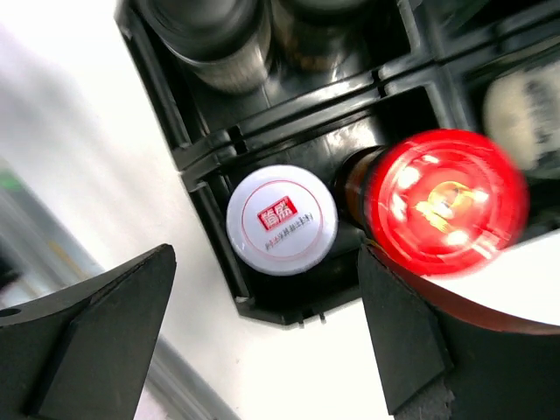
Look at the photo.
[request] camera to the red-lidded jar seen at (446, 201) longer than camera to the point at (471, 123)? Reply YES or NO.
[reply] NO
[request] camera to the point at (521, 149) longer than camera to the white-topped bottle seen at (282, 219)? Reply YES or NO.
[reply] YES
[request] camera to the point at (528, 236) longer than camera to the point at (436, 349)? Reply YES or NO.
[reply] YES
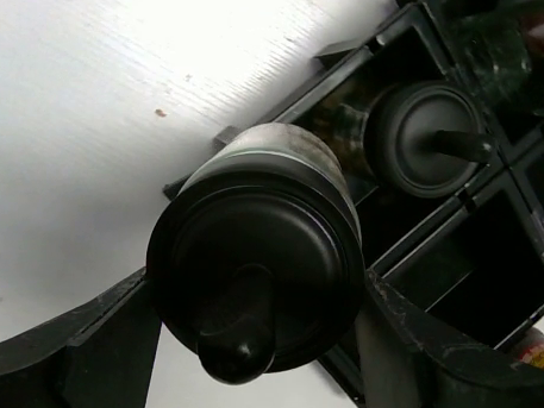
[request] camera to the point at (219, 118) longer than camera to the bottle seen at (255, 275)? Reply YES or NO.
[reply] YES
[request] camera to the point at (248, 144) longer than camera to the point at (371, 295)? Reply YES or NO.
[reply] YES
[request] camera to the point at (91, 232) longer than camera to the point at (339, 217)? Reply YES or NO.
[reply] YES
